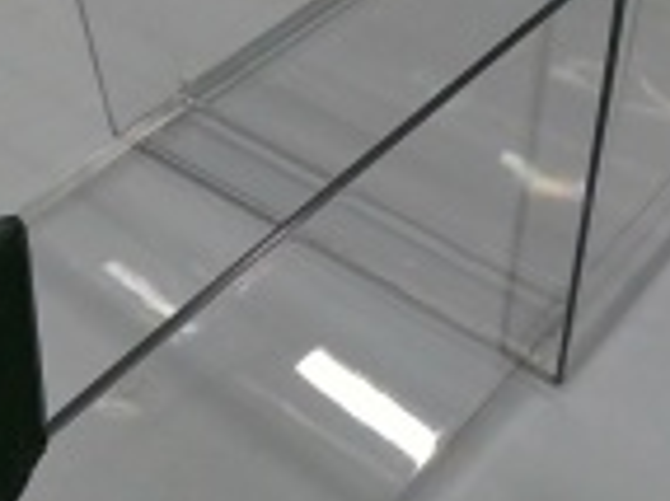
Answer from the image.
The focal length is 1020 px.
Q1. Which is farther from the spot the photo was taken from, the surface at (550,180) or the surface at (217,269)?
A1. The surface at (217,269).

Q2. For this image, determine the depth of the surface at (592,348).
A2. 24.5 centimetres.

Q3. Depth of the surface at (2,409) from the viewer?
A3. 8.7 centimetres.

